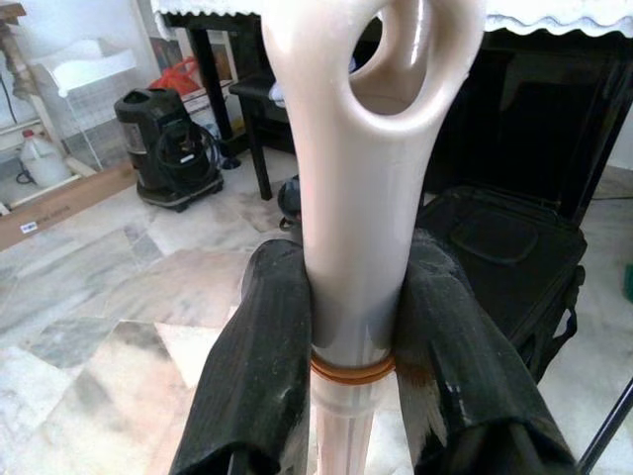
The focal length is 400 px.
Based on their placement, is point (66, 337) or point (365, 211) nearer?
point (365, 211)

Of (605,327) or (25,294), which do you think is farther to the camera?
(25,294)

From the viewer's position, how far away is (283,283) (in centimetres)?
7.5

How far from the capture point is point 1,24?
4.547 feet

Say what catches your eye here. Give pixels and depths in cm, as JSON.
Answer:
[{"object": "handle", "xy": [356, 198], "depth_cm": 6.5}]

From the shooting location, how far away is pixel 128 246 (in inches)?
55.00

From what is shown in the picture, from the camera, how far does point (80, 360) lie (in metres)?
1.05

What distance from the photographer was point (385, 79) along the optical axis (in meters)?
0.07

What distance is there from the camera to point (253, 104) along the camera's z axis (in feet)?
4.15

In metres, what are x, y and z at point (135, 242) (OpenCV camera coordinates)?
(-0.654, 0.014, 1.408)

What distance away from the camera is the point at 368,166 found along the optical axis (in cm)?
6.2

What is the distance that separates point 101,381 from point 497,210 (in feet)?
3.56

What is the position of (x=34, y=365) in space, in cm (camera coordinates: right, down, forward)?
(-75.7, 33.3, 105.6)

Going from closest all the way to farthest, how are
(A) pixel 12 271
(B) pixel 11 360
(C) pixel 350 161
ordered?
(C) pixel 350 161 < (B) pixel 11 360 < (A) pixel 12 271

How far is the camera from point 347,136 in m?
0.06

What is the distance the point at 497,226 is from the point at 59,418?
1.13 m

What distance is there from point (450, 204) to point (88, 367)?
1031 mm

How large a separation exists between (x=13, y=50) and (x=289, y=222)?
132.3 cm
